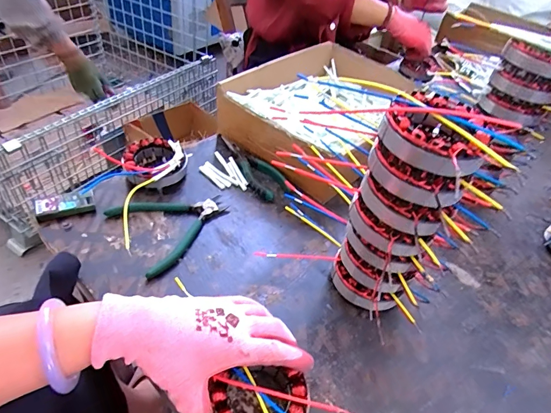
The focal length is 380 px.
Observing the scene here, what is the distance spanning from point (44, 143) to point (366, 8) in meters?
0.82

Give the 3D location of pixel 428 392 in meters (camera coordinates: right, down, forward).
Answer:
(0.150, 0.183, 0.374)

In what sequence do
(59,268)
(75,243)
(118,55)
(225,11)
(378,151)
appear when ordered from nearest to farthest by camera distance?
(378,151) < (59,268) < (75,243) < (225,11) < (118,55)

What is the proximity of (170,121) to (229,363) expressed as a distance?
3.331 feet

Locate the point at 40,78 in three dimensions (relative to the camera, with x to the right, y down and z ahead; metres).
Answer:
(-0.924, -0.501, 1.481)

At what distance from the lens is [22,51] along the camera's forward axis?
141.1 centimetres

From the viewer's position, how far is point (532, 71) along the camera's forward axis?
487 mm

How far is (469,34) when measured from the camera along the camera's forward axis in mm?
1061

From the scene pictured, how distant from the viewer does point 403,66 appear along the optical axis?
0.92 metres

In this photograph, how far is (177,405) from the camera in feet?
0.96

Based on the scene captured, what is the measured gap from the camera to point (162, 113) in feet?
3.86

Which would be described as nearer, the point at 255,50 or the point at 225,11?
the point at 255,50

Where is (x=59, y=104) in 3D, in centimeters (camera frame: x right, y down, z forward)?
(-81.0, -38.3, 141.9)

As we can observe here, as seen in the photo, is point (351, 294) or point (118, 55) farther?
point (118, 55)

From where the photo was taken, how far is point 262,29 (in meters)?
1.02

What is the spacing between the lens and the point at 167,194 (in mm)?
527

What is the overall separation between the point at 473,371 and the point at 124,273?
15.42 inches

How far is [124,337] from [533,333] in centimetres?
44.8

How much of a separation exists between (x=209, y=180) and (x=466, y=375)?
39.9 cm

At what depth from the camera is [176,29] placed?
1.38m

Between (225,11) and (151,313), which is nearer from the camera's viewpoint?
(151,313)

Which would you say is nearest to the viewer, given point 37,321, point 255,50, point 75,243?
point 37,321

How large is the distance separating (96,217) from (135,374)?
1.140 ft
